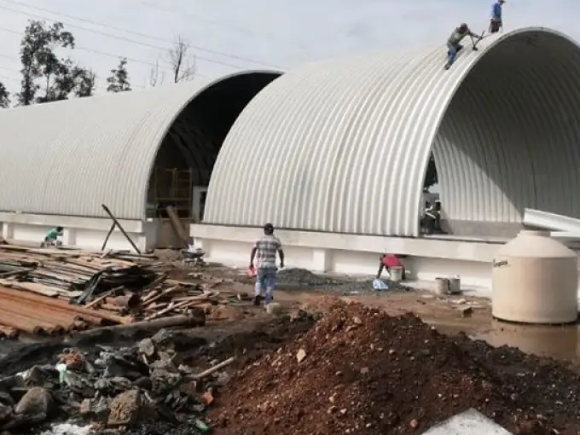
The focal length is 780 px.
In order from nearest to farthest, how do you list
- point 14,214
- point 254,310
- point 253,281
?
point 254,310 → point 253,281 → point 14,214

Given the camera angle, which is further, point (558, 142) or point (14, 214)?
point (14, 214)

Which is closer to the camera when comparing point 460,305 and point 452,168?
point 460,305

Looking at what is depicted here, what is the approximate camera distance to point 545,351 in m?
10.9

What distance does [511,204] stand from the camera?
28203 millimetres

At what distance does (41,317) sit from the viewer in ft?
43.3

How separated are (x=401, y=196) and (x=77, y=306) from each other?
7.75m

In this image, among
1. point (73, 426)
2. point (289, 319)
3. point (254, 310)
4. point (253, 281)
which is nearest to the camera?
point (73, 426)

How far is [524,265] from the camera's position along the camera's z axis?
510 inches

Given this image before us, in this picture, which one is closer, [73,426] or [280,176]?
[73,426]

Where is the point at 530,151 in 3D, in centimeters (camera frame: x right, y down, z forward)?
(871, -238, 2728)

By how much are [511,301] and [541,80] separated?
1373cm

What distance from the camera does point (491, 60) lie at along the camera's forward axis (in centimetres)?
2408

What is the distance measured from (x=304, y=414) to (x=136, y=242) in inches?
776

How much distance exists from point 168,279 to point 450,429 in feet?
34.3

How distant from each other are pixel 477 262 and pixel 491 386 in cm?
966

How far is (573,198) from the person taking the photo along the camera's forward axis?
26.6 meters

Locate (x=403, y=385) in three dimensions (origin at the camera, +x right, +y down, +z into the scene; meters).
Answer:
(1.05, 1.55, 7.18)

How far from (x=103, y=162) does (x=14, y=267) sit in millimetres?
9860

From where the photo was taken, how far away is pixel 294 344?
8623 millimetres

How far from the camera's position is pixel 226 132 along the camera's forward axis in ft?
104

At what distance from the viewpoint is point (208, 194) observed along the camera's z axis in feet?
78.2

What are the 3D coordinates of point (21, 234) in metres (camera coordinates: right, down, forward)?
(-10.63, 0.62, 32.43)
